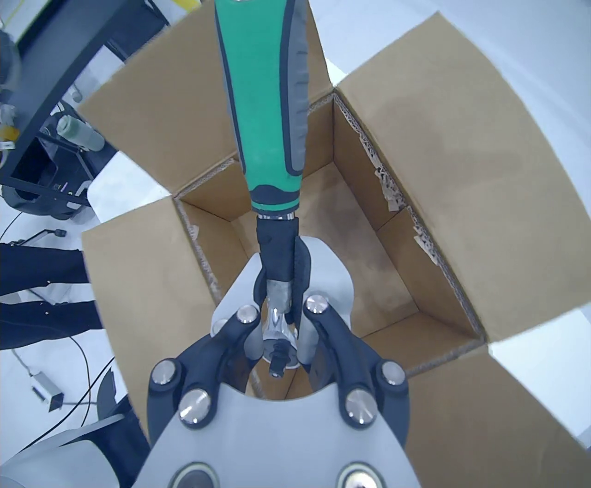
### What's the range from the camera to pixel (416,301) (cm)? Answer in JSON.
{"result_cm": 34.3}

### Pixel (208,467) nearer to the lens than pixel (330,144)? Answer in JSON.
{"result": true}

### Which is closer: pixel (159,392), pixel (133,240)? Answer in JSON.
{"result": "pixel (159,392)"}

